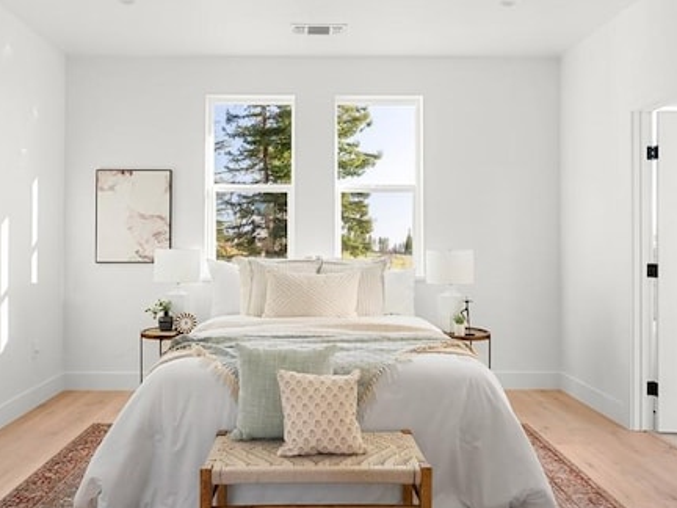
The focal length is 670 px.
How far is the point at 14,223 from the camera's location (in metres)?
4.44

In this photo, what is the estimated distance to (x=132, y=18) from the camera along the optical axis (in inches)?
175

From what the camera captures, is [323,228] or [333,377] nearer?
[333,377]

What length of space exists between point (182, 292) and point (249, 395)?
264cm

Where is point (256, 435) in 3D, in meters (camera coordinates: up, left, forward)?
(-0.71, 0.33, 2.63)

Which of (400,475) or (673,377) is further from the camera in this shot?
(673,377)

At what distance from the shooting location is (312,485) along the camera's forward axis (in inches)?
109

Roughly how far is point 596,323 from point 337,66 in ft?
9.24

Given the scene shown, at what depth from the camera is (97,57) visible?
537 cm

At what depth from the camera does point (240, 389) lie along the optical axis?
8.92 feet

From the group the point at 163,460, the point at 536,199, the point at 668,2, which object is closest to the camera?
the point at 163,460

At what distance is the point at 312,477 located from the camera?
2325 millimetres

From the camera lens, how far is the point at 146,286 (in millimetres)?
5389

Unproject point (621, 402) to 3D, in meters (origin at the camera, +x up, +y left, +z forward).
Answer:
(-0.97, -1.85, 4.45)

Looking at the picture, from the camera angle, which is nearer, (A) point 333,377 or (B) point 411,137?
(A) point 333,377

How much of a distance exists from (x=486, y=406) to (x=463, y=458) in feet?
0.80

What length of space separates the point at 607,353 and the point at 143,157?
12.5 ft

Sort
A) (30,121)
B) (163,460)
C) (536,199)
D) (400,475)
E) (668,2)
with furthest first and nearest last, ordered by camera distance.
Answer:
1. (536,199)
2. (30,121)
3. (668,2)
4. (163,460)
5. (400,475)

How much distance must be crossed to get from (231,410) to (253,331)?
88 centimetres

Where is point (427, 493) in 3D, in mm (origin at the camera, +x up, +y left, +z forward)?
(-812, -300, 2289)

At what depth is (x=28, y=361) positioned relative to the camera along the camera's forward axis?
4.69 meters

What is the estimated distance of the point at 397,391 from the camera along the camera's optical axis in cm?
287

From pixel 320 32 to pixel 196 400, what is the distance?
2963mm
